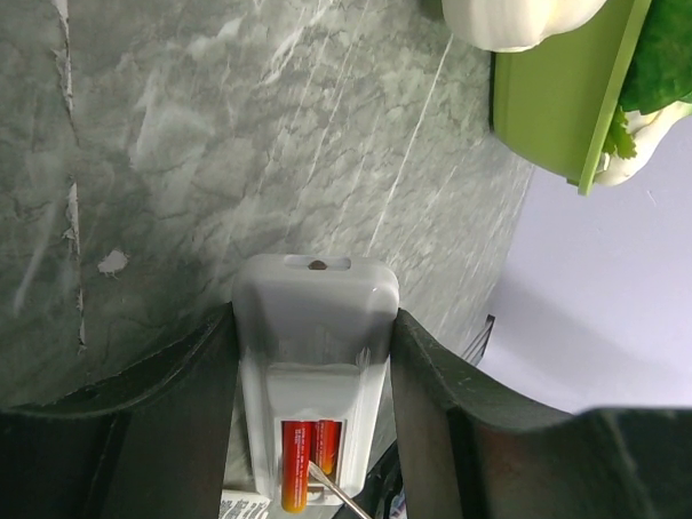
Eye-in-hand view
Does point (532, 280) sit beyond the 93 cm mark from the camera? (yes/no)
no

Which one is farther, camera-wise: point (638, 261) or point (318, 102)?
point (638, 261)

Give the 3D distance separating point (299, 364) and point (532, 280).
61.0 cm

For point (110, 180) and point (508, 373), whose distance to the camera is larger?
point (508, 373)

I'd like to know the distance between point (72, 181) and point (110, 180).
0.9 cm

